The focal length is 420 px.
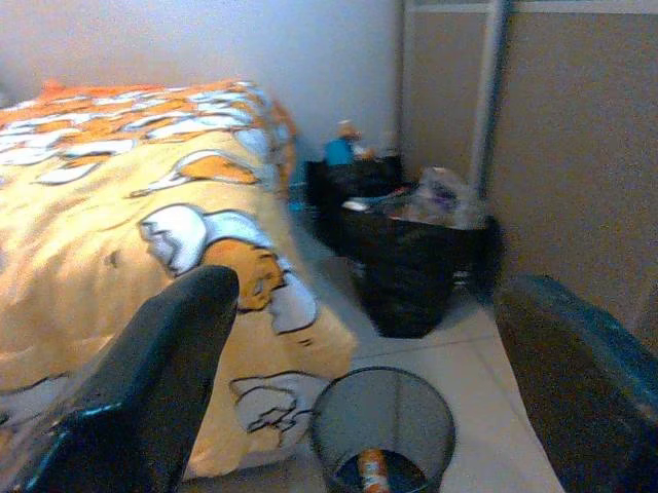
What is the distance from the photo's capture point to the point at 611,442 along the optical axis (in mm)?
64

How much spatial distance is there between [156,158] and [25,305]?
332 millimetres

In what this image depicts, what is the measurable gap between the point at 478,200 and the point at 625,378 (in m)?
1.135

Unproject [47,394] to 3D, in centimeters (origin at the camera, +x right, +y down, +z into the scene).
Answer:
(-41.5, 21.8, 61.1)

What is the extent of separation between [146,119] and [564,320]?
3.770ft

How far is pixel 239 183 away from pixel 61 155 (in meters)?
0.406

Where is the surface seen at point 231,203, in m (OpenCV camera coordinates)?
(-0.155, -0.065, 0.652)

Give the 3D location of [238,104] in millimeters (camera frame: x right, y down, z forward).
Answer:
(-267, -404, 1193)

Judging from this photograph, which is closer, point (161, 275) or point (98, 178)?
point (161, 275)

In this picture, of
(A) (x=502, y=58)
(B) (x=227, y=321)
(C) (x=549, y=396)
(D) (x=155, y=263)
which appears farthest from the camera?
(A) (x=502, y=58)

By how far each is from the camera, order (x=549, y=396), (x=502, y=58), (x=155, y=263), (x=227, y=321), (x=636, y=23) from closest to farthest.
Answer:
(x=549, y=396) < (x=227, y=321) < (x=155, y=263) < (x=636, y=23) < (x=502, y=58)

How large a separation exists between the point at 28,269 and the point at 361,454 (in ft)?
2.218

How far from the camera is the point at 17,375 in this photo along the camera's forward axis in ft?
1.909

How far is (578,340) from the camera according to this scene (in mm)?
72

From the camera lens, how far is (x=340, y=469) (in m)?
0.838

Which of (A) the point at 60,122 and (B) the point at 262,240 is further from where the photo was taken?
(A) the point at 60,122

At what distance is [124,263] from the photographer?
22.60 inches

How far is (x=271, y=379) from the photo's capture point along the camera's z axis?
0.685 meters

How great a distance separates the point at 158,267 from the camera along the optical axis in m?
0.576

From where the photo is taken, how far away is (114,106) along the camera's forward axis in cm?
126.0

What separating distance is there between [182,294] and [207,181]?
0.641 m

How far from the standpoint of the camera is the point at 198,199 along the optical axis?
63.7 cm

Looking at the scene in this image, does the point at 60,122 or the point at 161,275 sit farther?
the point at 60,122
